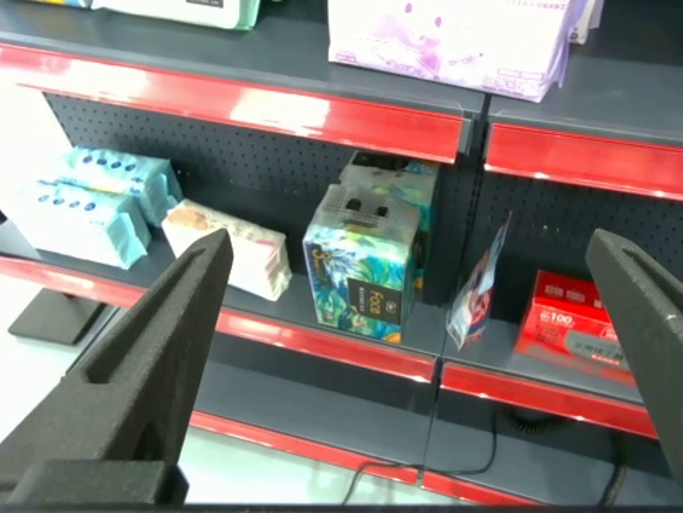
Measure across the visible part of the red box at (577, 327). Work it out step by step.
Actual span ≈ 10.4 cm
Endpoints: (573, 355), (586, 281)
Span in the image = √((586 − 573)² + (355 − 281)²) = 75 px
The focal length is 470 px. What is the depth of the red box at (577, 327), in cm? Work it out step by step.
Depth = focal length × actual span ÷ span in the image = 470 × 10.4 ÷ 75 = 65.2 cm
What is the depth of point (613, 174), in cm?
36.9
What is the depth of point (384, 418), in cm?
101.9
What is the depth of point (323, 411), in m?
1.033
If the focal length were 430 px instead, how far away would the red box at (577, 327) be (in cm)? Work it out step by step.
Depth = focal length × actual span ÷ span in the image = 430 × 10.4 ÷ 75 = 59.6 cm
